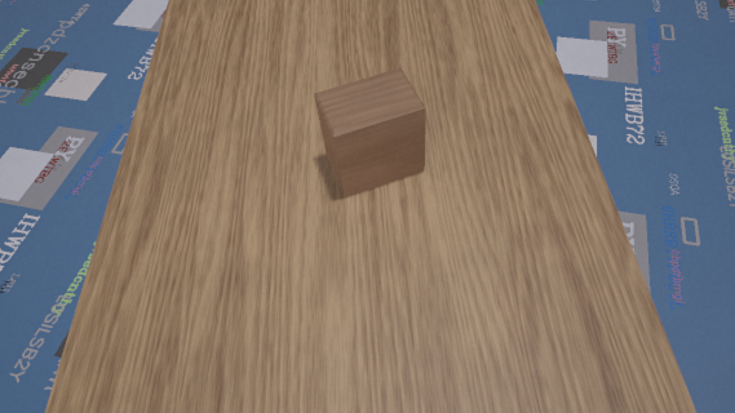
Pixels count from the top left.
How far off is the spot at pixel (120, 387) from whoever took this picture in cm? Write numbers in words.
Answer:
thirty centimetres
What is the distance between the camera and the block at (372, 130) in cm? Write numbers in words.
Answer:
thirty-two centimetres
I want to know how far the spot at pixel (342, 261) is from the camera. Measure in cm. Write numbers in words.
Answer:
thirty-four centimetres
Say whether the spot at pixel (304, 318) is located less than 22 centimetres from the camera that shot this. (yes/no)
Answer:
no
